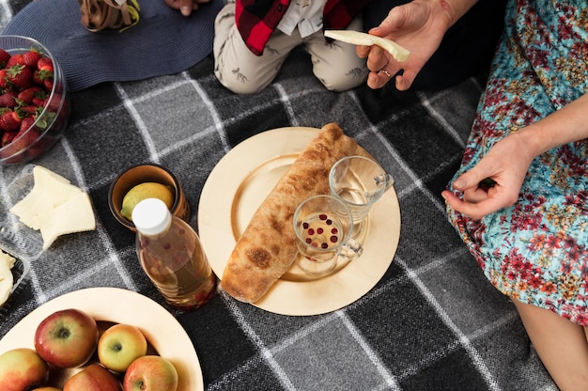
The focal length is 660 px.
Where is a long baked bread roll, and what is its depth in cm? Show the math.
Pixel: (277, 217)
Edges: (234, 296), (337, 125)
Span in the image = √((337 − 234)² + (296 − 125)²) = 200 px
Real span ≈ 27.4 cm
Distance from the camera = focal length × real span ÷ span in the image = 660 × 27.4 ÷ 200 = 90.4 cm
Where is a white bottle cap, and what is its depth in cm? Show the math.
Pixel: (151, 216)
Edges: (132, 214), (171, 219)
Span in the image = √((171 − 132)² + (219 − 214)²) = 39 px
Real span ≈ 4.1 cm
Distance from the camera = focal length × real span ÷ span in the image = 660 × 4.1 ÷ 39 = 69.4 cm
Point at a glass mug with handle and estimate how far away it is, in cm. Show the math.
Pixel: (359, 186)
Edges: (355, 155), (363, 233)
Span in the image = √((363 − 355)² + (233 − 155)²) = 78 px
Real span ≈ 11.2 cm
Distance from the camera = focal length × real span ÷ span in the image = 660 × 11.2 ÷ 78 = 94.8 cm
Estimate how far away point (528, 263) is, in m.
0.873
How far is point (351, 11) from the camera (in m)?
1.092
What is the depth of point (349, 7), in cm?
108.9
